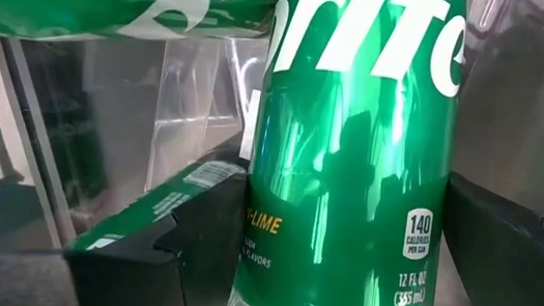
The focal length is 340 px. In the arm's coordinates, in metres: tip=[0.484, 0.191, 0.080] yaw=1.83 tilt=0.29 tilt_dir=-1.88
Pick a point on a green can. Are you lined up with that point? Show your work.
Green can: pixel (353, 139)
Going straight down, the gripper lands at: (346, 190)
Offset right in the image ≈ 0.006 m
Offset up in the image ≈ 0.023 m
Image right, in the arm's axes = (cos(yaw), sin(yaw)) = (cos(1.83), sin(1.83)) = (-0.256, 0.967)
Image up, in the arm's axes = (-sin(yaw), cos(yaw)) = (-0.967, -0.256)
Move = offset right × image right + offset up × image up = 0.006 × (-0.256, 0.967) + 0.023 × (-0.967, -0.256) = (-0.024, 0.000) m
Target = tip + move = (0.484, 0.191) + (-0.024, 0.000) = (0.460, 0.191) m
Distance to move = √((-0.024)² + 0.000²) = 0.024 m
Lined up (within 0.02 m)? 0.024 ≥ 0.02, so no
